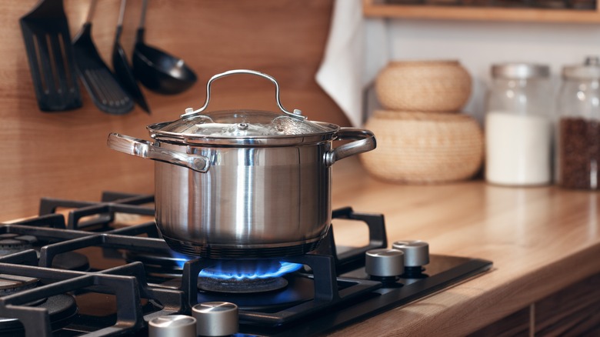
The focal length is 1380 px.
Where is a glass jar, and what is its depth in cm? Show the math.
Location: (518, 125)
Edges: (518, 185), (520, 63)
Apparent size = √((520 - 518)² + (185 - 63)²) = 122 px
True size ≈ 22.9 cm
Depth = focal length × true size / apparent size = 1380 × 22.9 / 122 = 259.0 cm
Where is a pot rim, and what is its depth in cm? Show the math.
Location: (243, 140)
Edges: (151, 135), (335, 137)
Apparent size = √((335 - 151)² + (137 - 135)²) = 184 px
True size ≈ 20.3 cm
Depth = focal length × true size / apparent size = 1380 × 20.3 / 184 = 152.2 cm
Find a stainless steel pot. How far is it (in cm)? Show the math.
Location: (244, 178)
Edges: (110, 146), (373, 146)
Apparent size = 373 - 110 = 263 px
True size ≈ 29.1 cm
Depth = focal length × true size / apparent size = 1380 × 29.1 / 263 = 152.7 cm
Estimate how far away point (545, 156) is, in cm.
260.7
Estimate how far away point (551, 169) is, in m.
2.632
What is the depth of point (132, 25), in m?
2.253
